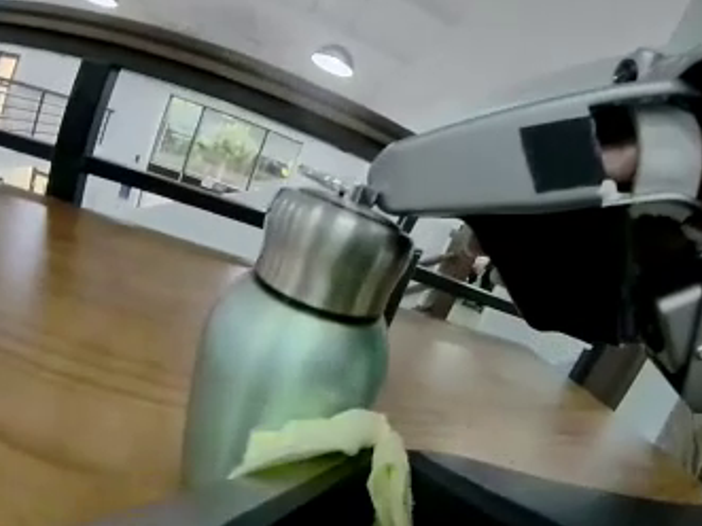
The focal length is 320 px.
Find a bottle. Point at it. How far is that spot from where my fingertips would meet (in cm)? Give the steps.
Where the fingertips would meet: at (418, 438), depth ≈ 11.0 cm
Bottle: at (297, 336), depth ≈ 9.4 cm
Forward = object depth - fingertip depth = 9.4 - 11.0 = -1.6 cm
Right of the fingertips ≈ -3.8 cm
Down from the fingertips ≈ -4.0 cm
Distance = sqrt(forward^2 + right^2 + down^2) = sqrt((-1.6)^2 + (-3.8)^2 + (-4.0)^2) = 5.7 cm
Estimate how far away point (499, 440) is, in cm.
27.7
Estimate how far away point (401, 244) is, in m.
0.105
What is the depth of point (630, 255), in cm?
10.6
